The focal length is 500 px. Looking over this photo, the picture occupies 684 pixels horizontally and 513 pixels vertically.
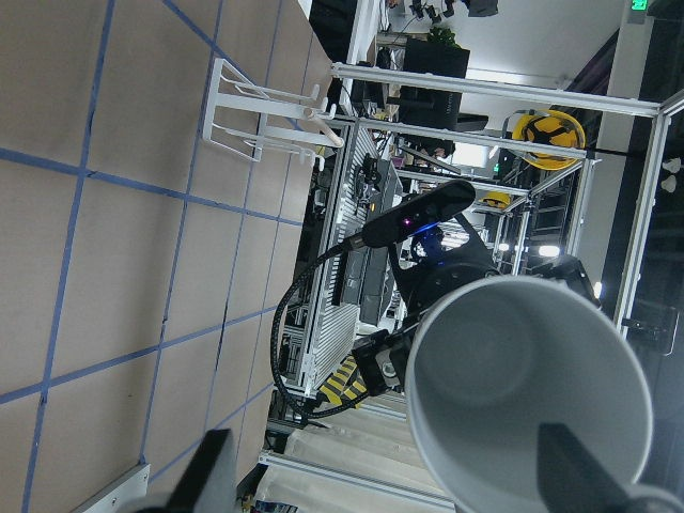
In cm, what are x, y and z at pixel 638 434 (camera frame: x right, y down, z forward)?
(10.6, 6.3, 17.8)

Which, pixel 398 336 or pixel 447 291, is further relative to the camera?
pixel 447 291

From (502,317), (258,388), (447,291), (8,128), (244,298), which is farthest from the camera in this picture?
(258,388)

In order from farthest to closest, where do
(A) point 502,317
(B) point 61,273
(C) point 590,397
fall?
(B) point 61,273, (A) point 502,317, (C) point 590,397

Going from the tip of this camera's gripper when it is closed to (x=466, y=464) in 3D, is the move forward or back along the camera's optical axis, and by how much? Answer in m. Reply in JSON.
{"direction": "forward", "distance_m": 0.040}

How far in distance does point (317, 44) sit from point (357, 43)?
922mm

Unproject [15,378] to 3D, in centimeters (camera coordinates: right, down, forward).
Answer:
(-33.8, 12.4, 50.7)

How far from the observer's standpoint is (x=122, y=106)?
0.590m

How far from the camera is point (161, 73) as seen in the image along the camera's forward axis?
0.653 meters

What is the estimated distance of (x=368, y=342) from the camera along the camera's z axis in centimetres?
27.1

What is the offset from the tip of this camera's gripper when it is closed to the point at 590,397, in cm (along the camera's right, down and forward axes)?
(8.7, -0.1, 4.1)

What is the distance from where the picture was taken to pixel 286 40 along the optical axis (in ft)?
3.520

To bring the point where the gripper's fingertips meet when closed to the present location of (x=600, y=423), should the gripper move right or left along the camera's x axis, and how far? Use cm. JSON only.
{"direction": "right", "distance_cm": 8.7}

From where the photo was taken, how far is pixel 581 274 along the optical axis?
9.65 inches

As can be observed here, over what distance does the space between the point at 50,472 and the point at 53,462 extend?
0.48 inches

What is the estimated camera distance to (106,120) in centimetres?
56.7

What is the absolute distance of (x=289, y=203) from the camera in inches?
51.32

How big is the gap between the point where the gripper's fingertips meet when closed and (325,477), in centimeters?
160.4

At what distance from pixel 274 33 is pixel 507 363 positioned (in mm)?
933

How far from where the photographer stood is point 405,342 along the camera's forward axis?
239 mm

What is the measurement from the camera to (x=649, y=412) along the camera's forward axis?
6.92 inches

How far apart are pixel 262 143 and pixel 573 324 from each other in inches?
35.65

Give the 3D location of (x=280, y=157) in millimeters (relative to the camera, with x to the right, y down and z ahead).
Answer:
(-152, -238, 1170)

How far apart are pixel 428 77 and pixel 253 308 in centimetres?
81.7

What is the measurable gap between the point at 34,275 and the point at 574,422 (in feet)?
1.684

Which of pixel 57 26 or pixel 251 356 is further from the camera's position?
pixel 251 356

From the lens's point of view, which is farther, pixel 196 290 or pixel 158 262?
pixel 196 290
